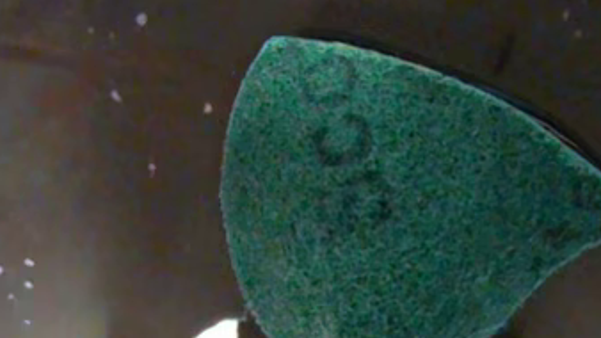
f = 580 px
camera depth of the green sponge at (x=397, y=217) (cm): 8.9
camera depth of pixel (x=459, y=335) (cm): 8.7
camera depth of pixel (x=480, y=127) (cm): 9.0
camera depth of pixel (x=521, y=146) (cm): 8.9
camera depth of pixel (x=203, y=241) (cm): 11.3
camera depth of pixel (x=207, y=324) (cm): 11.4
